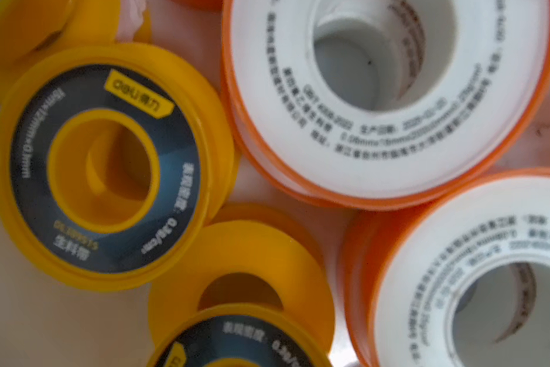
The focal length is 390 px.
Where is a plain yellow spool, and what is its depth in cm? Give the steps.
Location: (82, 187)
Edges: (14, 86), (199, 233)
Size in pixels = √((199 − 14)² + (233 − 86)²) = 236 px
True size ≈ 5.7 cm
Depth = focal length × true size ÷ size in pixels = 390 × 5.7 ÷ 236 = 9.4 cm
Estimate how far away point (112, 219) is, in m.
0.102
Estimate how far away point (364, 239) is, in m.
0.116
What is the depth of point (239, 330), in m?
0.103
